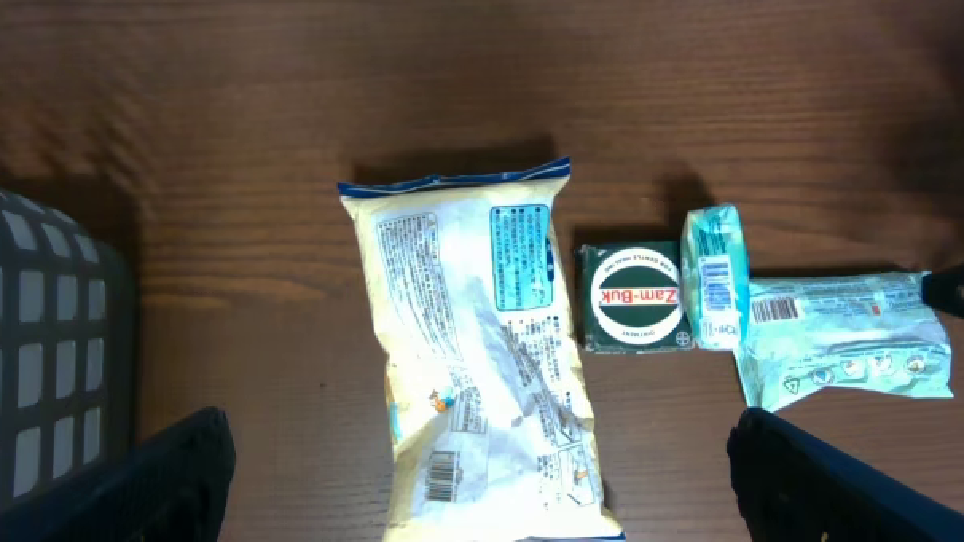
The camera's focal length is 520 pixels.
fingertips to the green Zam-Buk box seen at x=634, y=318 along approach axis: 7 in.
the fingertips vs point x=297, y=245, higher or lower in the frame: Lower.
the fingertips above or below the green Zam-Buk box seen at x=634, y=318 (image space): Below.
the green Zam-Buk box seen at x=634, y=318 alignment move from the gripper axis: Right by 4 in; down by 4 in.
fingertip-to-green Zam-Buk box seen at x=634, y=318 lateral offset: Right by 4 in.
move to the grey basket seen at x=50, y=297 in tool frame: Left by 8 in; down by 2 in; forward by 5 in.
